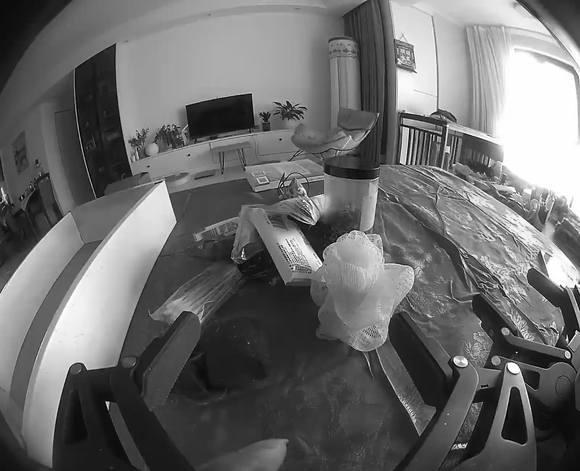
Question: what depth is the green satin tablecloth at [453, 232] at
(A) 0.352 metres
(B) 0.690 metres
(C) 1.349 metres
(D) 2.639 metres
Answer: (A)

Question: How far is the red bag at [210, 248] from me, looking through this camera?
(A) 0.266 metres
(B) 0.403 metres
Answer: (A)

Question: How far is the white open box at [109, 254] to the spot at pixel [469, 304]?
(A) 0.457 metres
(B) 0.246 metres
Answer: (A)

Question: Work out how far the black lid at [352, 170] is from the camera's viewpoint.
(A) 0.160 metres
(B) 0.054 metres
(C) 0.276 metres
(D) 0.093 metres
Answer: (C)

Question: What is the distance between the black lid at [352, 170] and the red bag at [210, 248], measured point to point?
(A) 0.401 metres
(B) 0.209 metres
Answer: (B)

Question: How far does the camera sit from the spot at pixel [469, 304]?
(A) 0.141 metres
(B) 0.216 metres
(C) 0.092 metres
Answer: (B)

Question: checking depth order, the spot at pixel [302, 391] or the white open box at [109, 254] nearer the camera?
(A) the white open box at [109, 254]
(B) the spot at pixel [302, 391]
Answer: (B)

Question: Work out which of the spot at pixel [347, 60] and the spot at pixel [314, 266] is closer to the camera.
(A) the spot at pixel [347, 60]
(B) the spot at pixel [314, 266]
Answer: (B)

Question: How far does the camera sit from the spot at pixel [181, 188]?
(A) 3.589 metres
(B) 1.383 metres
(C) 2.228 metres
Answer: (C)

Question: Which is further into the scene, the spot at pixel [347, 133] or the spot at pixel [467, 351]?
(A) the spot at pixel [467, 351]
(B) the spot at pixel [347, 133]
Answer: (B)

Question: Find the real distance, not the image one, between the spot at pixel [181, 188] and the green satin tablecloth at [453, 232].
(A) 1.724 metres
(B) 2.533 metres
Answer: (B)

